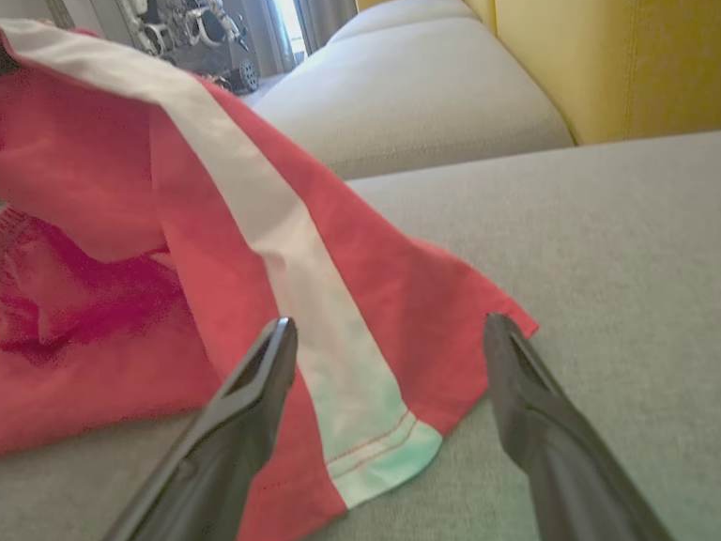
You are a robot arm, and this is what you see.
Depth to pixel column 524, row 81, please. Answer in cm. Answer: In camera coordinates, pixel column 524, row 81 has a depth of 70.6 centimetres.
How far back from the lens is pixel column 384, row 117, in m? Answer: Pixel column 384, row 117 lies at roughly 0.631 metres from the camera.
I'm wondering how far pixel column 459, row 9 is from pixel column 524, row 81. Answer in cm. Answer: The real-world distance between pixel column 524, row 81 and pixel column 459, row 9 is approximately 112.5 centimetres.
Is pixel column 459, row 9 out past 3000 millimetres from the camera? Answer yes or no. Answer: No
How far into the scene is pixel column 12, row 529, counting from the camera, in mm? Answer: The estimated depth of pixel column 12, row 529 from the camera is 181 millimetres.
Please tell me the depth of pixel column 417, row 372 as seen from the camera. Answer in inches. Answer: The depth of pixel column 417, row 372 is 6.9 inches.
